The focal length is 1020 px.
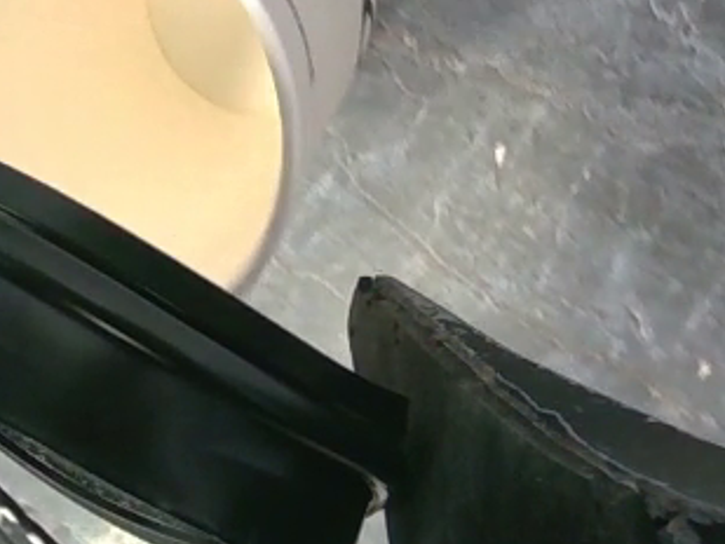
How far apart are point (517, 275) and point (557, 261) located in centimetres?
1.1

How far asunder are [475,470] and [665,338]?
0.596ft

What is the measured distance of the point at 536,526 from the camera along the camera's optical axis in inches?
3.72

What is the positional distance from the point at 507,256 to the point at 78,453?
0.180 m

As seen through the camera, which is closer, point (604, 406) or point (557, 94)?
point (604, 406)

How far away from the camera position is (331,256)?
0.292 meters

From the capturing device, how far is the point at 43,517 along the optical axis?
369 millimetres

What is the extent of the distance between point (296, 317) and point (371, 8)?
9.6 centimetres

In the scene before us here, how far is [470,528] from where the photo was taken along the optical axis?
0.360ft

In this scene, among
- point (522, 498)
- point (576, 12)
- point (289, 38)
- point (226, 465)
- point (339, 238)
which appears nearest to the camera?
point (522, 498)

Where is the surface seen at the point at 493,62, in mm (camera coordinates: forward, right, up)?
(258, 31, 51)

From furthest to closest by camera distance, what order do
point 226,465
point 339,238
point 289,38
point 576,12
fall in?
point 339,238, point 576,12, point 289,38, point 226,465

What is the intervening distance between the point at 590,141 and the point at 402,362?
0.146m

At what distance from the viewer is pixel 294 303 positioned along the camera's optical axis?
30.2cm

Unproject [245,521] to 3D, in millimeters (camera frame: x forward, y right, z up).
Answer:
(120, -14, -29)

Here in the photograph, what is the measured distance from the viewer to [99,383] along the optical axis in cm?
11.6

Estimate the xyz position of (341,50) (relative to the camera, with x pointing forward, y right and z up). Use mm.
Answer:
(216, -5, 47)

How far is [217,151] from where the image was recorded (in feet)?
0.860

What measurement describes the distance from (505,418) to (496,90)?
173mm

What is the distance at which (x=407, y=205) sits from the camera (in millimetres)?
280

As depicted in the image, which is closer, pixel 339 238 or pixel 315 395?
pixel 315 395

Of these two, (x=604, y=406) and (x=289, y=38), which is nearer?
(x=604, y=406)

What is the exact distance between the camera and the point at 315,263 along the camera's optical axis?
29.5 cm
